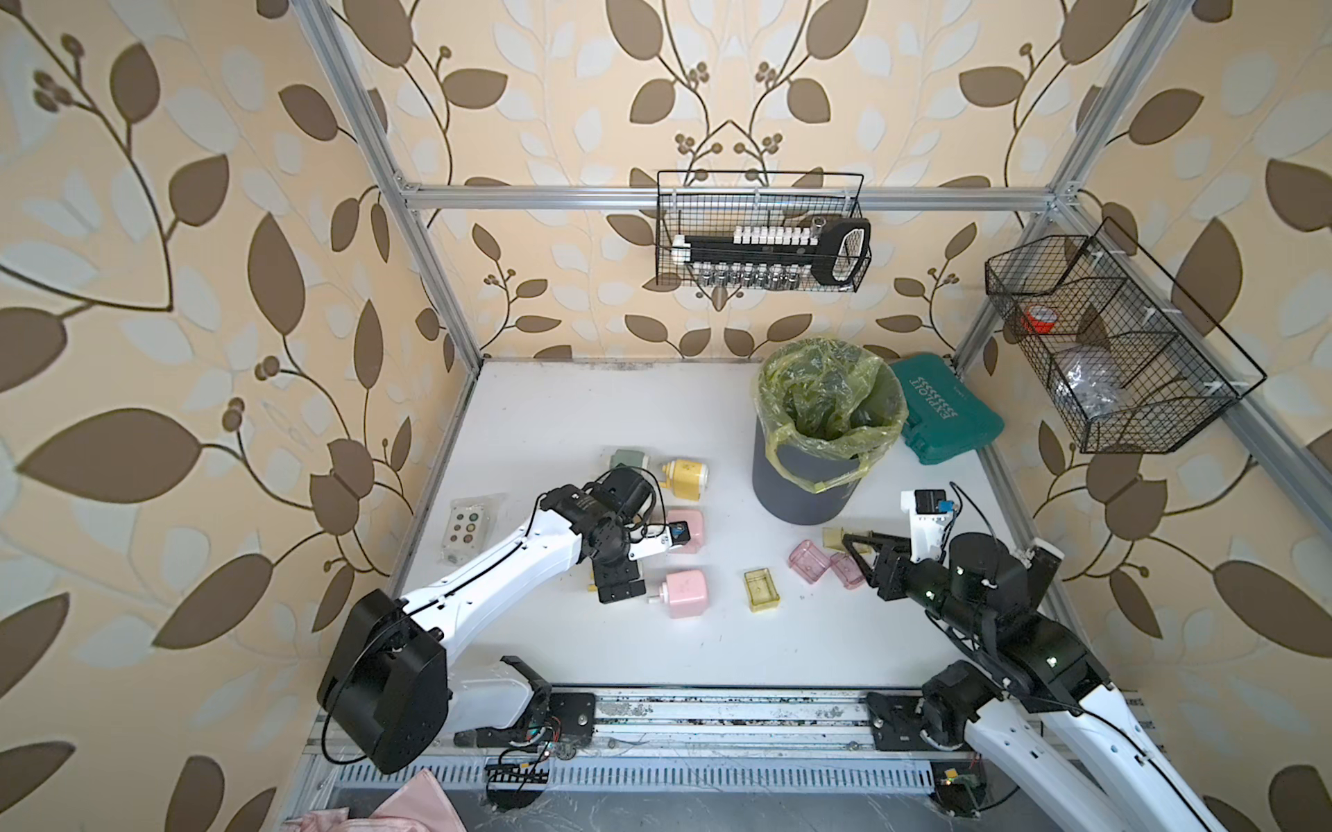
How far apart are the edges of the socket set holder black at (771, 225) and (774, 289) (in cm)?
11.3
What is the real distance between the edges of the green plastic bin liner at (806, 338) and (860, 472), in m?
0.240
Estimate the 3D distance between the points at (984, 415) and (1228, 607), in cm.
48.7
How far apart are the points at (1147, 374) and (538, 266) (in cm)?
105.0
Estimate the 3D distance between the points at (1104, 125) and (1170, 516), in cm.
61.6
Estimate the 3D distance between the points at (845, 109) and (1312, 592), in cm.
86.1
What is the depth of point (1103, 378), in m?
0.747
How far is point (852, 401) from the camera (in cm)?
83.1
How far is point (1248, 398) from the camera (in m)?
0.605
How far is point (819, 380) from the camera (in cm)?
84.7
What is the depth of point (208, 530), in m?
0.585
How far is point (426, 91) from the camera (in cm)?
82.0
